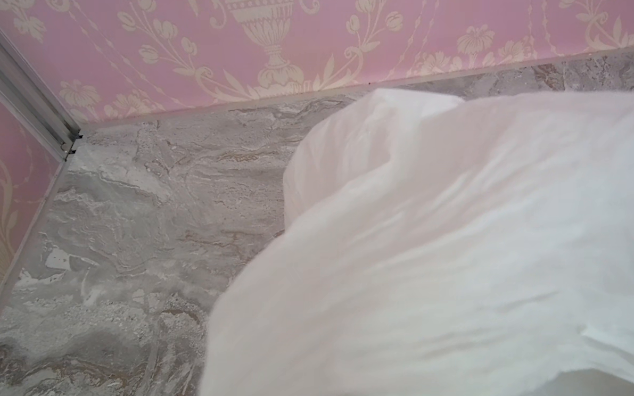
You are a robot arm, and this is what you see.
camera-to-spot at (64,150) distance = 0.580 meters
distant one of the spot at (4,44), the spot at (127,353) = The spot at (4,44)
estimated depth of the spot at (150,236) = 0.411 meters
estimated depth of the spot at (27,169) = 0.539 meters
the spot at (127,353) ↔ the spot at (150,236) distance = 0.121 meters
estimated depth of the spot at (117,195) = 0.458 meters
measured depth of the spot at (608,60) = 0.470 meters
